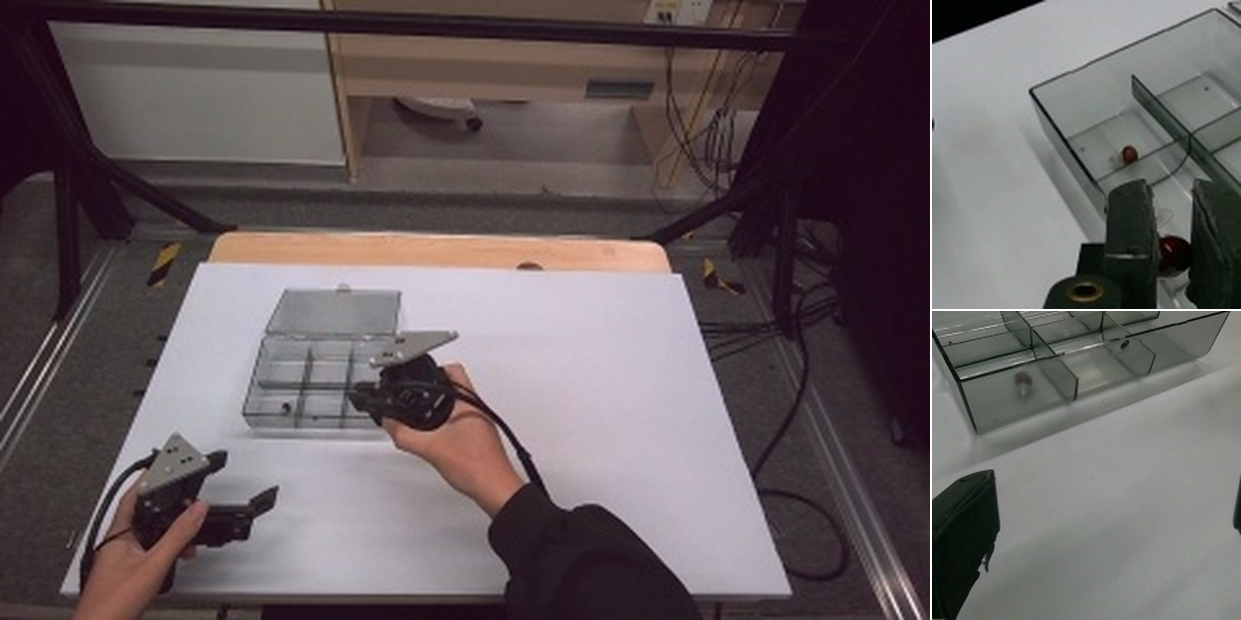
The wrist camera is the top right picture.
Prompt: How much distance separates the camera from the point at column 947, row 247? Use centimeters. Reply in plain English.
Response: The distance between the camera and the point at column 947, row 247 comes out to 25 centimetres.

Prompt: Which lies at a shorter distance from the camera: the point at column 1147, row 41 or the small dark red bead at column 1172, row 251? Reply in plain English.
Response: Of the point at column 1147, row 41 and the small dark red bead at column 1172, row 251, the one in front from the camera's view is the small dark red bead at column 1172, row 251.

Prompt: Estimate depth: the point at column 1231, row 34. Use centimeters. Reply in plain English.
Response: The point at column 1231, row 34 sits 26 centimetres from the camera.

Prompt: Determine whether the point at column 1210, row 169 is positioned at a distance of less than 43 centimetres from the camera. True or false?
Response: true

Prompt: Range to the point at column 1063, row 80? Use centimeters. Reply in plain English.
Response: In camera coordinates, the point at column 1063, row 80 has a depth of 25 centimetres.

Prompt: Straight-line distance, the small dark red bead at column 1172, row 251 to the point at column 1231, row 34? Use centimeters. Reply in plain English.
Response: The Euclidean distance from the small dark red bead at column 1172, row 251 to the point at column 1231, row 34 measures 21 centimetres.

